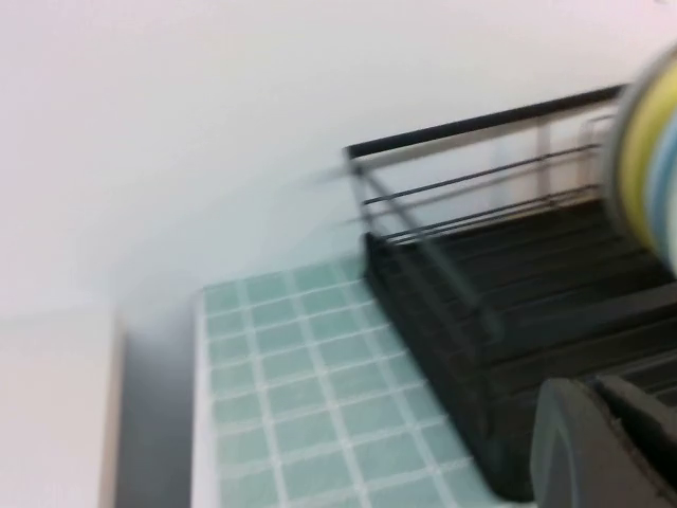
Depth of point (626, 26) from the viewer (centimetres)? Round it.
61
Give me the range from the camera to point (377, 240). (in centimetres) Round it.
62
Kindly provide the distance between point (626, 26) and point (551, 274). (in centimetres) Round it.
25
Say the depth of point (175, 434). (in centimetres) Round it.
75
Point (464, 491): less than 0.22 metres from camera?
No
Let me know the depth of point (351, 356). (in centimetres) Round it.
54
